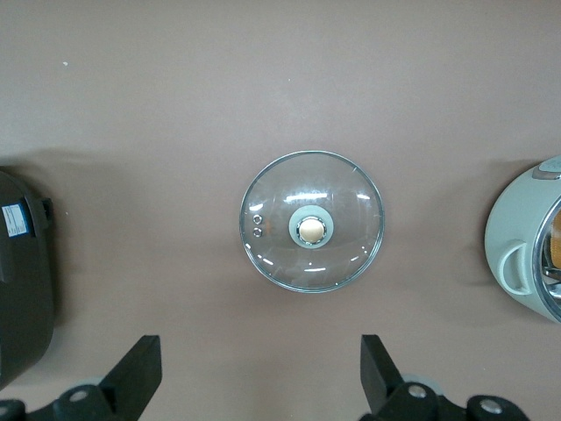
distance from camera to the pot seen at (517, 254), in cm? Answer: about 45.5 cm
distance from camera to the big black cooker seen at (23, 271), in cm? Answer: about 49.7 cm
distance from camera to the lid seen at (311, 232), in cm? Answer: about 53.5 cm
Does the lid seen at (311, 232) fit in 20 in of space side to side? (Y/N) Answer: Y
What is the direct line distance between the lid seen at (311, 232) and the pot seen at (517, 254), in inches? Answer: about 11.2 in
